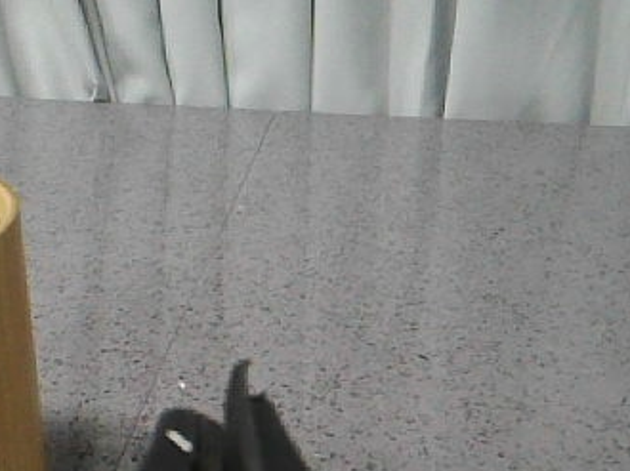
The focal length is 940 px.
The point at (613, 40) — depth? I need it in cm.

About 76.4 centimetres.

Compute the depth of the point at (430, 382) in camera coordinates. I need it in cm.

About 44.9 centimetres.

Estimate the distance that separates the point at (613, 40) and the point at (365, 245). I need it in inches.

About 12.4 inches.

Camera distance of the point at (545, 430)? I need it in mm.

About 422 millimetres.

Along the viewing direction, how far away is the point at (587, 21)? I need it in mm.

About 759 millimetres.

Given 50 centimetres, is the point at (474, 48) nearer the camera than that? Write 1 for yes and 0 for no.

0

